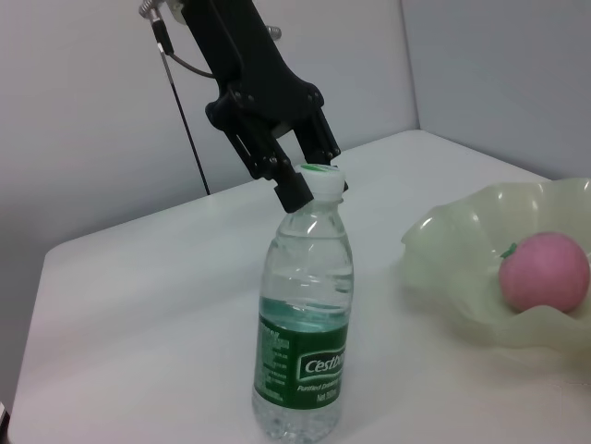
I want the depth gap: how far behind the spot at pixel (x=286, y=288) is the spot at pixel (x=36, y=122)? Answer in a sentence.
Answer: In this image, the spot at pixel (x=36, y=122) is behind the spot at pixel (x=286, y=288) by roughly 42.8 cm.
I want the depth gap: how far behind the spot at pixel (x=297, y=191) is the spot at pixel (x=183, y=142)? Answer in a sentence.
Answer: In this image, the spot at pixel (x=183, y=142) is behind the spot at pixel (x=297, y=191) by roughly 50.9 cm.
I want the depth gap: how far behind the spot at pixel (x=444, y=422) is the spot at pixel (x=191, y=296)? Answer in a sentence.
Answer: In this image, the spot at pixel (x=191, y=296) is behind the spot at pixel (x=444, y=422) by roughly 22.3 cm.
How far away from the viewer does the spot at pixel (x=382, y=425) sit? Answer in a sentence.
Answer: The depth of the spot at pixel (x=382, y=425) is 38.1 cm.
